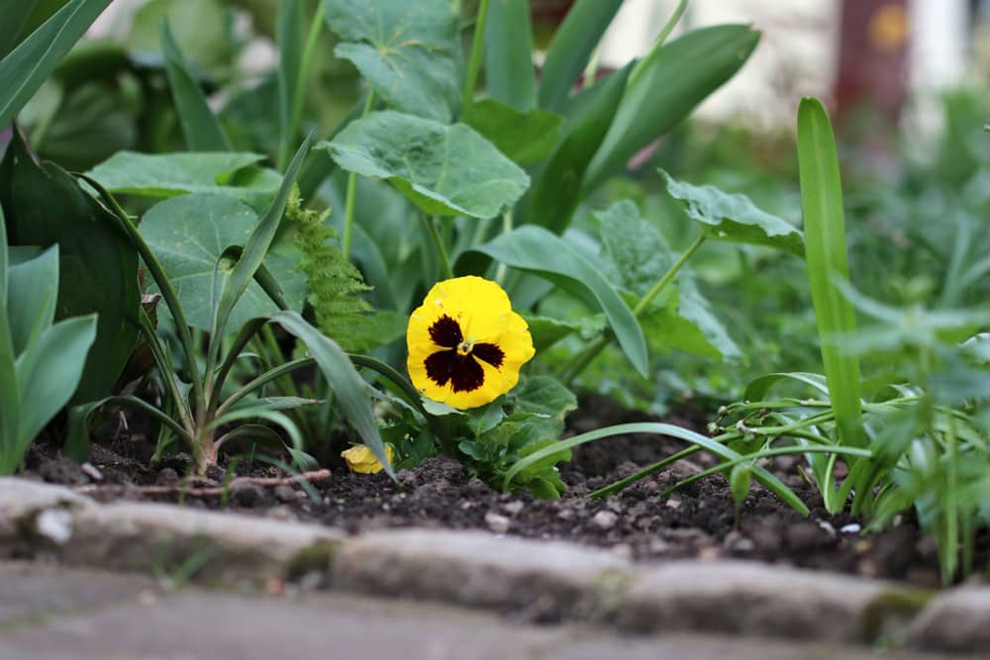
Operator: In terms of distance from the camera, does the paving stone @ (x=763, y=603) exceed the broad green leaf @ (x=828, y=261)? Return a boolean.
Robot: False
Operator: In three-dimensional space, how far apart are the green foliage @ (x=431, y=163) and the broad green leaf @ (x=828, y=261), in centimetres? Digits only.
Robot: 24.4
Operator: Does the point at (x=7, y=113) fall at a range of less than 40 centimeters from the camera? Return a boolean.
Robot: False
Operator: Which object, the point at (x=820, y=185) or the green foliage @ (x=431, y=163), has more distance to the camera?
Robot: green foliage @ (x=431, y=163)
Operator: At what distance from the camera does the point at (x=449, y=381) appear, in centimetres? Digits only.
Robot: 81.1
